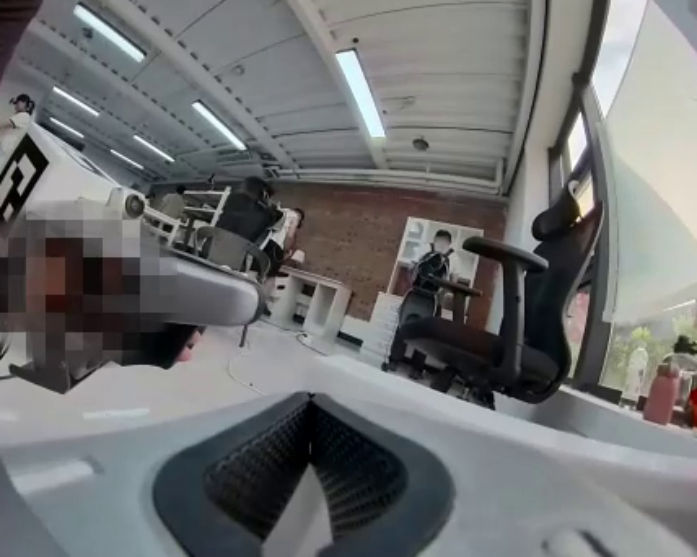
**Question:** Find the distance between pixel (520, 279) and the camera. Round it.
**Answer:** Roughly 0.6 m.

**Question:** Find the distance between pixel (334, 214) and the camera. Round it.
**Answer:** Roughly 4.1 m.

**Question:** Find the distance between pixel (246, 77) and the camera. Round it.
**Answer:** Roughly 2.5 m.

**Question:** Find the distance between pixel (525, 135) and the camera. Round it.
**Answer:** Roughly 2.2 m.

**Question:** Find the distance between pixel (391, 202) and the camera. Round it.
**Answer:** Roughly 3.8 m.

**Question:** Find the distance between pixel (385, 199) and the camera. Round it.
**Answer:** Roughly 3.8 m.

